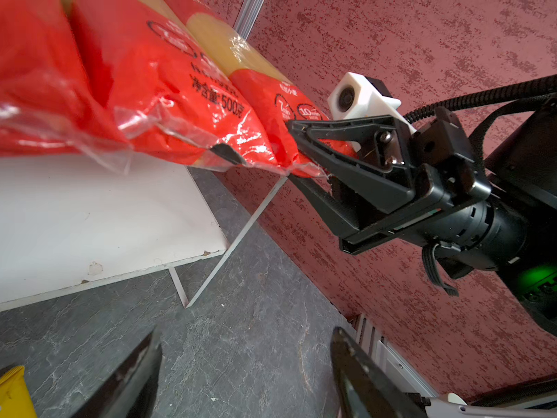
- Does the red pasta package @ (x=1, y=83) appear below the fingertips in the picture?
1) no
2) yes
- 1) no
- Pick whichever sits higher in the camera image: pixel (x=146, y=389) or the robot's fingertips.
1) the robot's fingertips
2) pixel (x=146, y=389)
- 1) the robot's fingertips
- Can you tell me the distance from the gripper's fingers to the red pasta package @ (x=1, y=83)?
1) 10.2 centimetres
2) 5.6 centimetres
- 1) 10.2 centimetres
